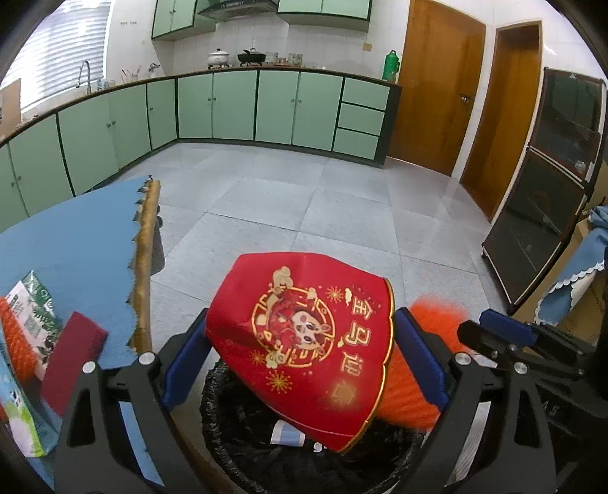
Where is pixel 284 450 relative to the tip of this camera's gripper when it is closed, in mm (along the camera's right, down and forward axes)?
(-44, 367, 206)

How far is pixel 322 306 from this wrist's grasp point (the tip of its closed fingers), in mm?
37

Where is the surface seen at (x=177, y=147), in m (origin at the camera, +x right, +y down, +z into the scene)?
(-1.294, -1.029, 1.938)

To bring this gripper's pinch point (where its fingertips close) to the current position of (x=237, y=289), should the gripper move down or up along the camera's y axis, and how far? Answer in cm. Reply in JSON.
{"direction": "up", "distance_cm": 1.8}

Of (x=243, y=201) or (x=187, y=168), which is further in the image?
(x=187, y=168)

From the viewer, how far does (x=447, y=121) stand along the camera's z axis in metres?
1.850

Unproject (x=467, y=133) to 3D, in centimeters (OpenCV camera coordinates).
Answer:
(172.7, -124.4, 184.1)

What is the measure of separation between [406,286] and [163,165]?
1915mm

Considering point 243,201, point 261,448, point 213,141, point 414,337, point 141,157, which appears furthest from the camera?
point 213,141

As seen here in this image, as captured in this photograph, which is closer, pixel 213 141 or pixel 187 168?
pixel 187 168

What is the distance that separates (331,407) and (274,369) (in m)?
0.028

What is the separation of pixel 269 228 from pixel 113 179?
4.969 feet

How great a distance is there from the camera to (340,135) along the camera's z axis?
1783 millimetres

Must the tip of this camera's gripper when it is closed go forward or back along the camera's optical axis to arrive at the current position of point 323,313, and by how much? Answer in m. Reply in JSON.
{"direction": "back", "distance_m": 0.037}

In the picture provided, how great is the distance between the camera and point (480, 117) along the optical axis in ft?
5.223

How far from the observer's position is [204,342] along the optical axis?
0.091 metres

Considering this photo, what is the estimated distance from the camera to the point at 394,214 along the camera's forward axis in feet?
4.304

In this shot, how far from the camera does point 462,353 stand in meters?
0.066

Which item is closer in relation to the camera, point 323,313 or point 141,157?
point 323,313

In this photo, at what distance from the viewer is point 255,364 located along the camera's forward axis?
8.2 cm

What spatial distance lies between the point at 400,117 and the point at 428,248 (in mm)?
1633

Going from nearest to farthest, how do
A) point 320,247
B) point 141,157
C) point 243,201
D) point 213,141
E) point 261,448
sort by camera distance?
point 261,448 → point 320,247 → point 243,201 → point 141,157 → point 213,141

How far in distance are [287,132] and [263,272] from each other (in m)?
2.046

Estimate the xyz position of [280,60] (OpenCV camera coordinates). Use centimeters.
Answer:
(-22.9, -166.2, 156.0)

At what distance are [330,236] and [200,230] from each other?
60.2cm

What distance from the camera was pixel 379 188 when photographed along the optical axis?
155.9cm

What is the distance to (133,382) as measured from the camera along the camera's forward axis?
0.051 m
